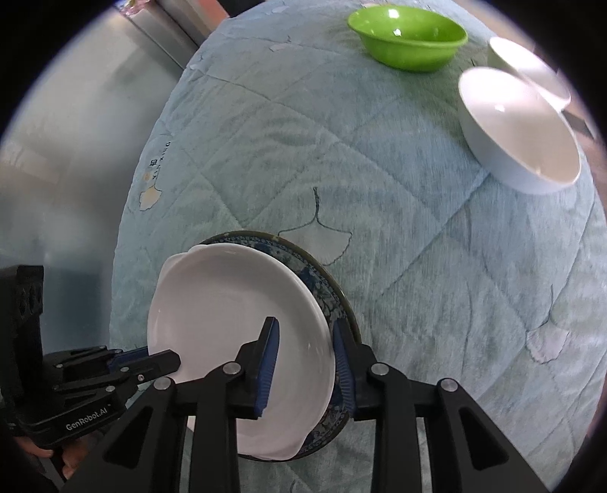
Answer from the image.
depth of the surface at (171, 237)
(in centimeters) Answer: The depth is 20.7cm.
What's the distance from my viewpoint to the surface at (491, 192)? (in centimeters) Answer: Roughly 12.4cm from the viewpoint.
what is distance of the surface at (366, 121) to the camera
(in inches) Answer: The camera is 6.4in from the surface at (366, 121).
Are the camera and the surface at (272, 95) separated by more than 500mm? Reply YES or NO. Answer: NO
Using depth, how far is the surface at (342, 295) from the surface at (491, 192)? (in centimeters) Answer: About 13.3cm apart.
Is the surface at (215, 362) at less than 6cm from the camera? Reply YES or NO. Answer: NO
